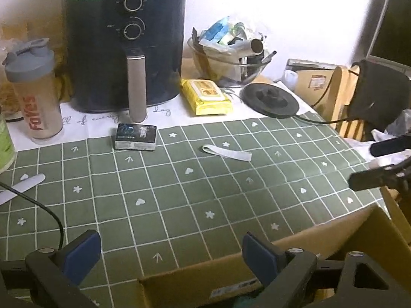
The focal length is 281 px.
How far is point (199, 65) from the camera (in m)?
0.674
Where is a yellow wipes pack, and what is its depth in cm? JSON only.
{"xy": [205, 96], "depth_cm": 59.3}
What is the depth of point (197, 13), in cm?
81.0
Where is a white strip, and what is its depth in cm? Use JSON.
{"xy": [227, 152], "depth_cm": 52.3}
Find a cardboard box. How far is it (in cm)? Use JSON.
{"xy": [374, 247], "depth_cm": 24.3}
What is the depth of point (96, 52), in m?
0.472
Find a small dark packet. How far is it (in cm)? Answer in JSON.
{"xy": [136, 137], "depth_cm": 50.0}
